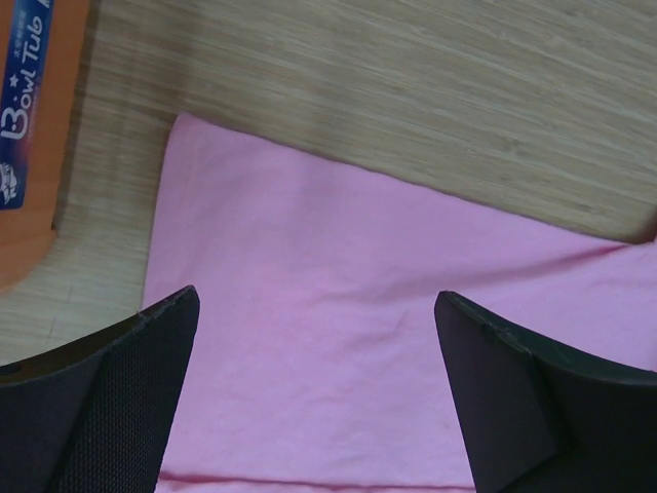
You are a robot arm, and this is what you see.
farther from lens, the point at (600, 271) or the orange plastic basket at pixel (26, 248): the point at (600, 271)
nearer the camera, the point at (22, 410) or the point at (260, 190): the point at (22, 410)
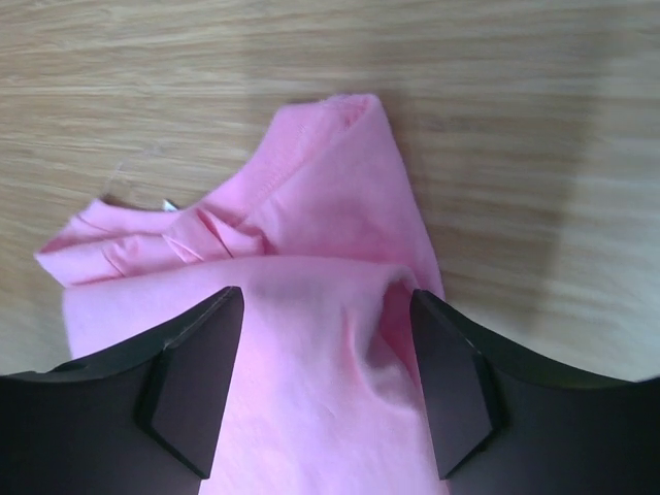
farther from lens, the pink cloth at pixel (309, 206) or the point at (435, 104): the pink cloth at pixel (309, 206)
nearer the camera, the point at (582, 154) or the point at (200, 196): the point at (582, 154)
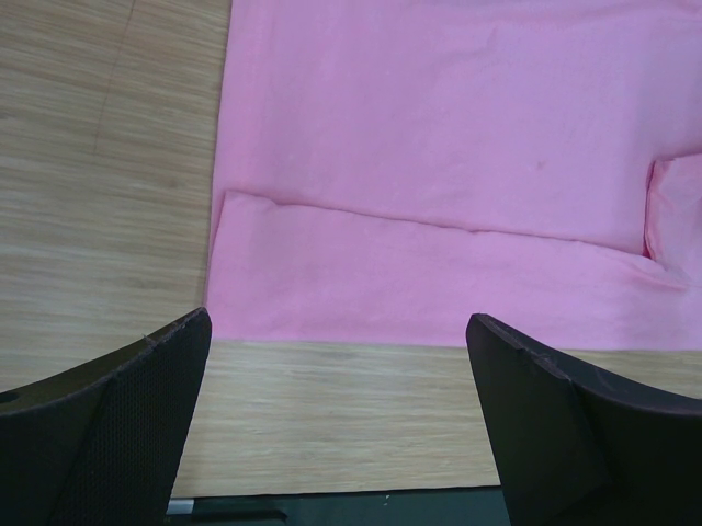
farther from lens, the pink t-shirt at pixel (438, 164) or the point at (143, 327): the pink t-shirt at pixel (438, 164)
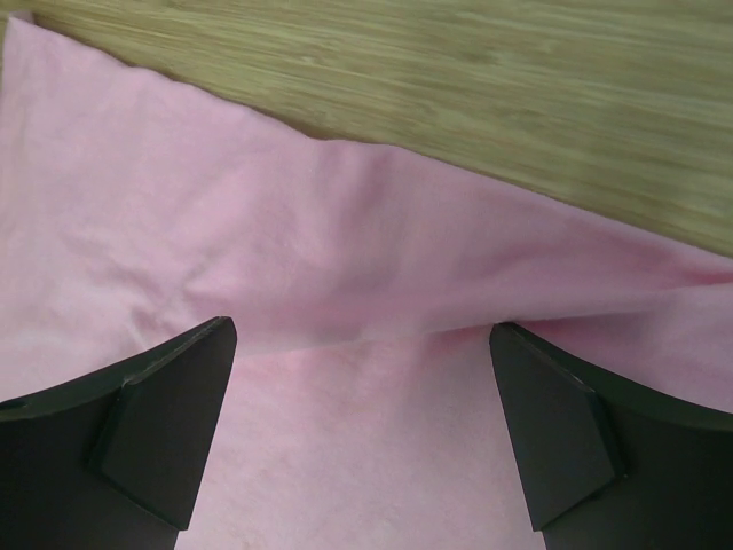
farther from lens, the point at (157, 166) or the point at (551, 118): the point at (157, 166)
